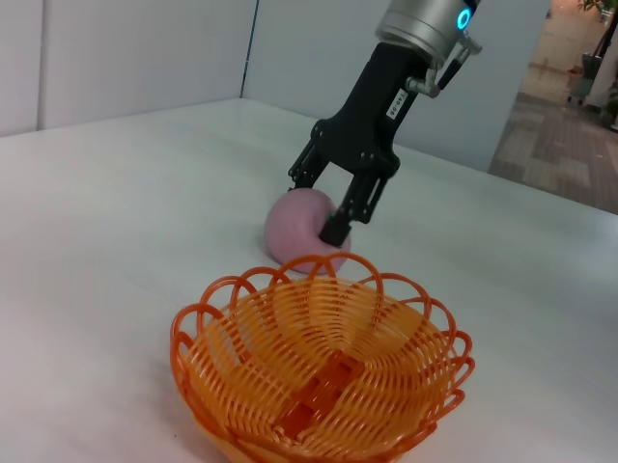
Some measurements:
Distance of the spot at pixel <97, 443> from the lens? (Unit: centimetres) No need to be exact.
That's 24 centimetres.
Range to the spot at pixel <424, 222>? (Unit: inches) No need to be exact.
That's 22 inches.
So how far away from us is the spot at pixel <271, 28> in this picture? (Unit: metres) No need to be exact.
Depth: 0.85 metres.
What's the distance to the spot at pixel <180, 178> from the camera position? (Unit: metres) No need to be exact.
The spot at pixel <180, 178> sits about 0.52 metres away.
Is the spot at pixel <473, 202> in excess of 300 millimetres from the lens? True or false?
True.
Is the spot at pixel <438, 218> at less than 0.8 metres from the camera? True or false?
True.
